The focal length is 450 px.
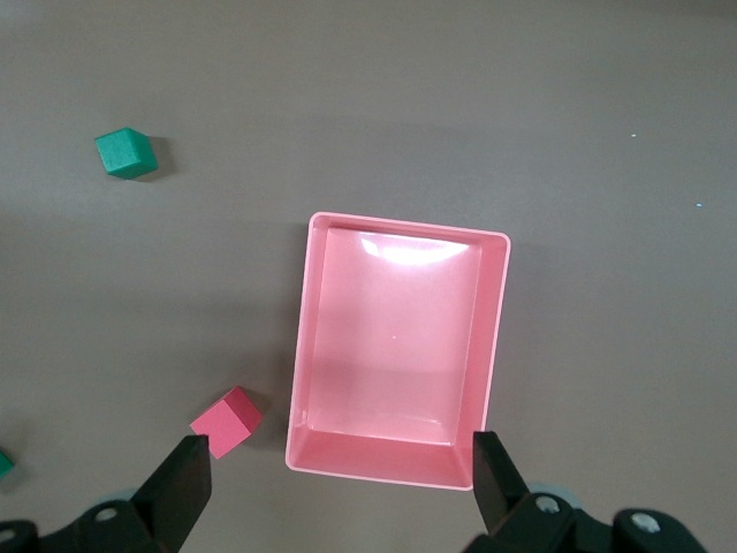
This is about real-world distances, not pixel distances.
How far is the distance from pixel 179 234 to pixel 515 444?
0.571 meters

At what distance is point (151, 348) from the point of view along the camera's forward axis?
648mm

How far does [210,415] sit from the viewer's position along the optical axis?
58.7cm

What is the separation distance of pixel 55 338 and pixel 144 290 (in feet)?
0.503

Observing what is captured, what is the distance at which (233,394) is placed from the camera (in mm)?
622

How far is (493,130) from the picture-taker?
2.009 ft

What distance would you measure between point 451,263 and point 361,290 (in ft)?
0.438

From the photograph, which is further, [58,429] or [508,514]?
[58,429]

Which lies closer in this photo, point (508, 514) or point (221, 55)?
point (508, 514)

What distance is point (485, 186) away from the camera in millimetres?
618

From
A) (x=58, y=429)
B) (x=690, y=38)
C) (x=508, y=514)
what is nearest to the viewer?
(x=508, y=514)

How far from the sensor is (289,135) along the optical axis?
0.620 m

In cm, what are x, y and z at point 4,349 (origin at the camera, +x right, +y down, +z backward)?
(-54.3, 10.5, -65.3)

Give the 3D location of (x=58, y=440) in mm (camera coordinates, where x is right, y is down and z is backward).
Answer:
(-470, 244, -662)

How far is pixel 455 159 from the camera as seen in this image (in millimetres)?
617

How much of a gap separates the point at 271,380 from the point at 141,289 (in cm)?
23.0

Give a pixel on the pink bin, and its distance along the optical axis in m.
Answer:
(491, 334), 0.546 m

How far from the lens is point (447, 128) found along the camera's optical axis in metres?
0.614
